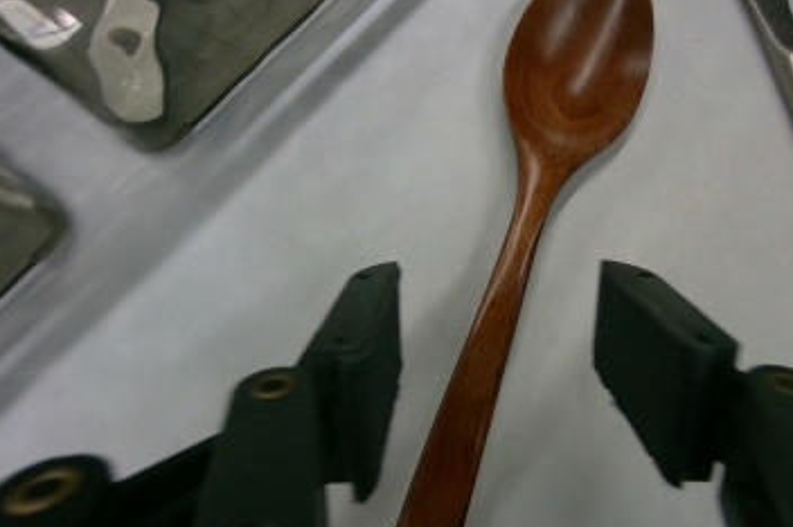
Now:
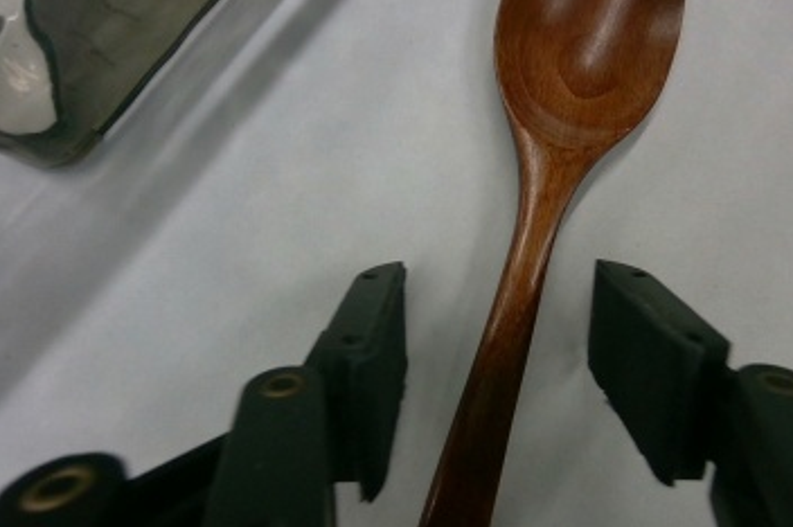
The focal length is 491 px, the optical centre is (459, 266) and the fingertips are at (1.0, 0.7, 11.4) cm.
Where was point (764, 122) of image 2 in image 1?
[720, 146]
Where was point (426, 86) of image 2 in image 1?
[449, 105]
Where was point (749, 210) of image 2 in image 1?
[707, 216]
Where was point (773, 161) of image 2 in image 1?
[728, 177]
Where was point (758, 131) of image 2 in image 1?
[714, 153]
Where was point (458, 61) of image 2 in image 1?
[475, 86]
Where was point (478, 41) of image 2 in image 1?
[491, 72]
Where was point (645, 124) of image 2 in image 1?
[622, 143]
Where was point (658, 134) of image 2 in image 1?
[633, 150]
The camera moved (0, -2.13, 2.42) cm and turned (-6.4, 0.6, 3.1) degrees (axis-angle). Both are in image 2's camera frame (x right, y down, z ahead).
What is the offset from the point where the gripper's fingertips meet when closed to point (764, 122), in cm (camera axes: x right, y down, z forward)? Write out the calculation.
In image 1: (720, 146)
Lens distortion: small
With the camera's turn undone = (720, 146) rotated by (6.4, -0.6, -3.1) degrees = (714, 72)
Shift in x = 714 - 764 = -50 px
Pixels from centre = 714 - 459 = 255 px
Depth = (focal length * move right - pixels from centre * move ahead) / shift = (491 * 0 - 255 * 2.42) / (-50) = (0 - 617.1) / (-50) = -617.1 / (-50) = 12.3 cm
Right of the camera = (x - centre x) * depth / focal length = (764 - 459) * 12.3 / 491 = 7.6 cm
Down from the camera = (y - centre y) * depth / focal length = (122 - 266) * 12.3 / 491 = -3.6 cm
Offset = (right, down, depth) - fingertips = (7.6, -3.6, 12.3) - (1.0, 0.7, 11.4) = (6.6, -4.3, 0.9) cm
Between the fingers? no
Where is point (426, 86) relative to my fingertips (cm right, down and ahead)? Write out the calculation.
In image 1: (449, 105)
Lens distortion: small
With the camera's turn undone = (449, 105) rotated by (6.4, -0.6, -3.1) degrees = (433, 43)
Shift in y = 43 - 86 = -43 px
Pixels from centre = 43 - 266 = -223 px
Depth = (focal length * move down - pixels from centre * move ahead) / shift = (491 * (-2.13) - (-223) * 2.42) / (-43) = (-1045.83 - (-539.66)) / (-43) = -506.17 / (-43) = 11.8 cm
Right of the camera = (x - centre x) * depth / focal length = (426 - 459) * 11.8 / 491 = -0.8 cm
Down from the camera = (y - centre y) * depth / focal length = (86 - 266) * 11.8 / 491 = -4.3 cm
Offset = (right, down, depth) - fingertips = (-0.8, -4.3, 11.8) - (1.0, 0.7, 11.4) = (-1.8, -5.0, 0.4) cm
Between the fingers? no
